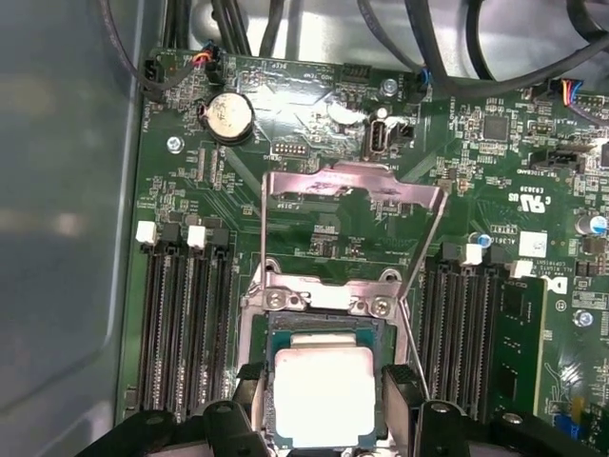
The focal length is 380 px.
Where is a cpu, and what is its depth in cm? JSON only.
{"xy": [318, 406], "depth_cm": 15.7}
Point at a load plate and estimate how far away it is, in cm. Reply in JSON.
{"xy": [353, 187], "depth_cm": 17.1}
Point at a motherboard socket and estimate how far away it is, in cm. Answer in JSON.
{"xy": [329, 285], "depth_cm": 16.5}
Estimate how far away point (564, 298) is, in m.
0.18
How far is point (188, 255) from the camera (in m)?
0.16
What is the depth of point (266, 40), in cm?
18.7
